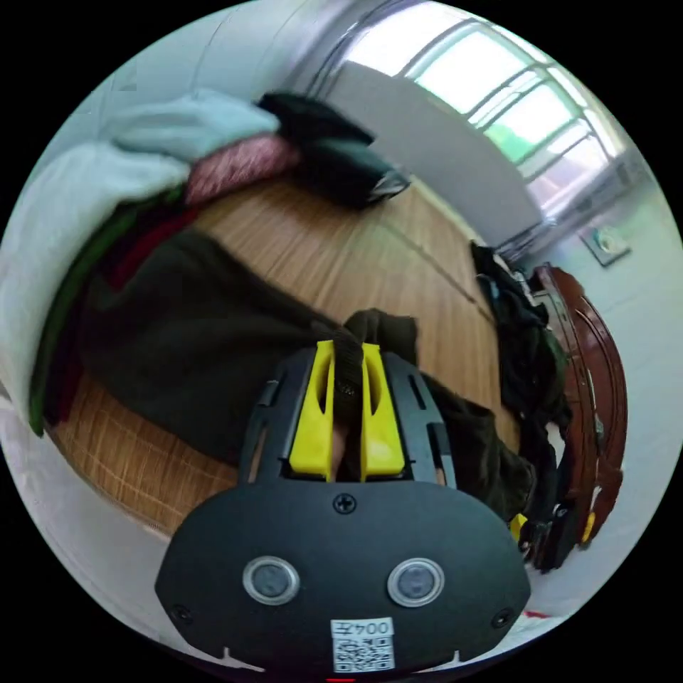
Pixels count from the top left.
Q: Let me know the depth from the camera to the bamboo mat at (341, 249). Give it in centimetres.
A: Close to 44.1 cm.
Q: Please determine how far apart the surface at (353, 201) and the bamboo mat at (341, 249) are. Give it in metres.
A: ~0.198 m
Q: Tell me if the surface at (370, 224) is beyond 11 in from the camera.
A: Yes.
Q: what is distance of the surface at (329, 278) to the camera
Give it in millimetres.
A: 396 mm, roughly.
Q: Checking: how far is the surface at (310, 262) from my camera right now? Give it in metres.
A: 0.388 m from the camera.
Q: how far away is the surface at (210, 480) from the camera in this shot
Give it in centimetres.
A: 19.4 cm from the camera.
